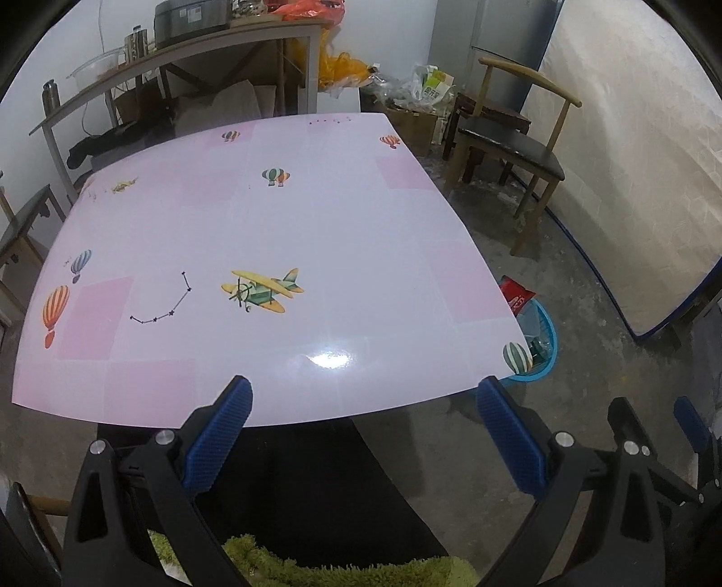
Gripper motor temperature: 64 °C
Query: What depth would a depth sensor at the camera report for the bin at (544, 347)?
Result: 488 millimetres
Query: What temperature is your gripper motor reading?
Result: 64 °C
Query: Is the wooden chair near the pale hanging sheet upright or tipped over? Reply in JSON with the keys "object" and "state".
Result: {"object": "wooden chair", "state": "upright"}
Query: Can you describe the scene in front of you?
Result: I'm looking at a large table with a pale pink cover printed with hot-air balloons and a plane, with nothing set on it. Behind it is another table holding an appliance and other household items, with bags and clutter nearby. There are chairs around the room, and the floor looks like bare concrete.
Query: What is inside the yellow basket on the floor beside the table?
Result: The basket is blue; it holds a red wrapper and clear plastic.
